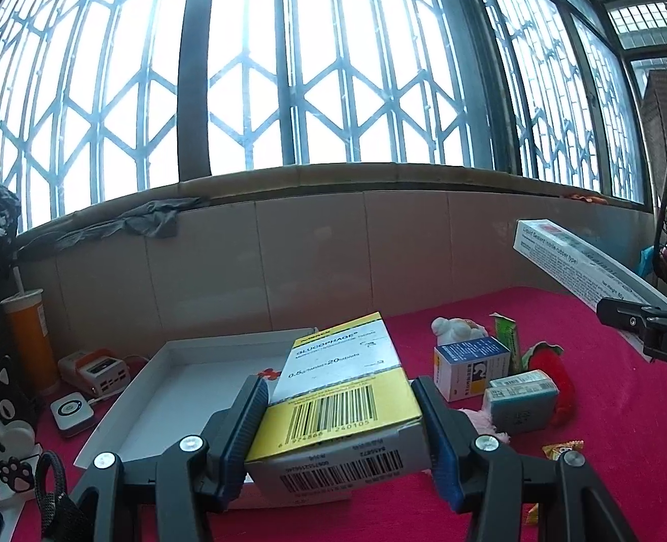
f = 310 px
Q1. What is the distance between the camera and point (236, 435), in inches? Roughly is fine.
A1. 3

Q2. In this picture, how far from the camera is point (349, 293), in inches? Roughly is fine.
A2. 23

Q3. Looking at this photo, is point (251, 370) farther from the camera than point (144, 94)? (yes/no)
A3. No.

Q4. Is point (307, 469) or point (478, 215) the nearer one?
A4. point (307, 469)

